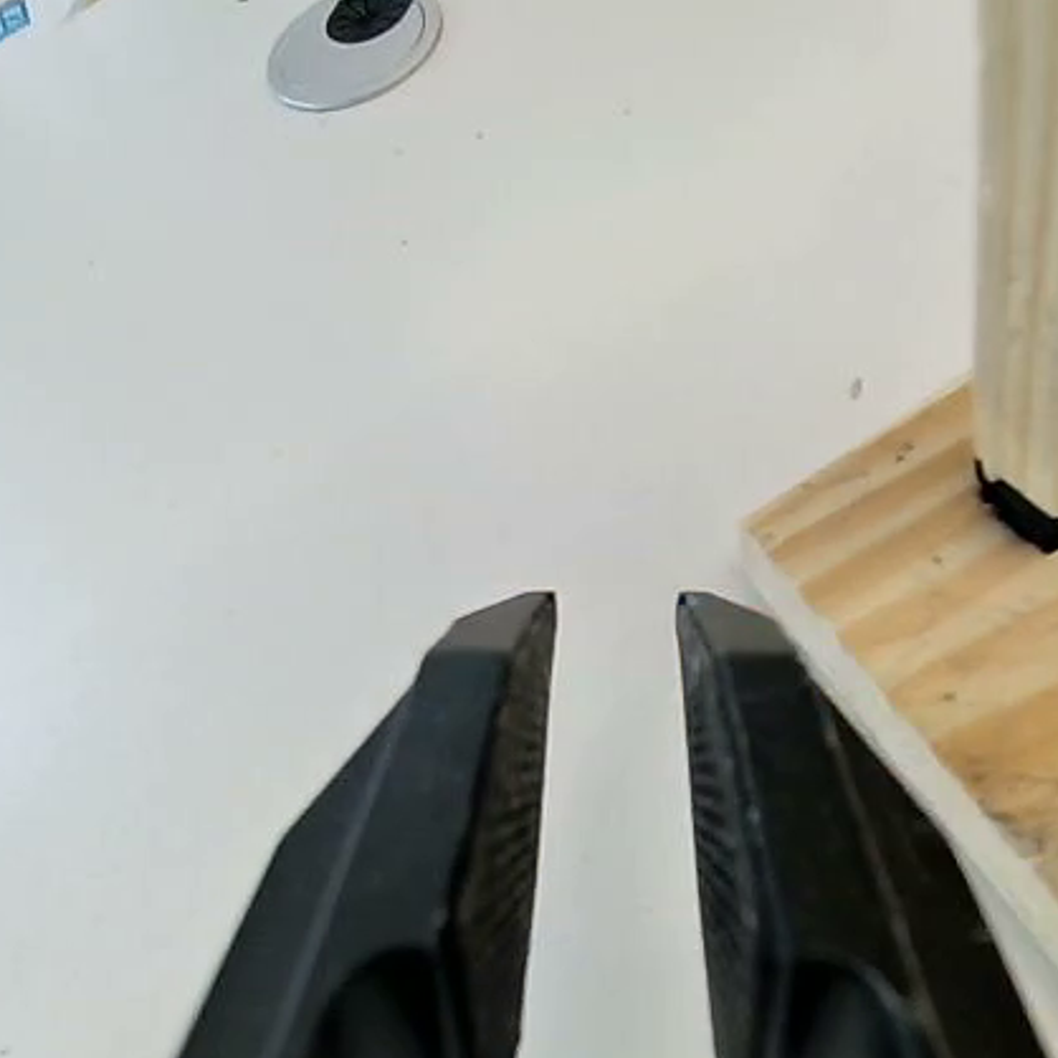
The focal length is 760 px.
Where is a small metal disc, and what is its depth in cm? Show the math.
Pixel: (360, 39)
Endpoints: (271, 86), (437, 4)
Size in pixels = √((437 − 271)² + (86 − 4)²) = 185 px
Real size ≈ 6.0 cm
Depth = focal length × real size ÷ size in pixels = 760 × 6.0 ÷ 185 = 24.6 cm
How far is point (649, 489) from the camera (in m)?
0.156
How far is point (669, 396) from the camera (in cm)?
16.5
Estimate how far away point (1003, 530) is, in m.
0.106
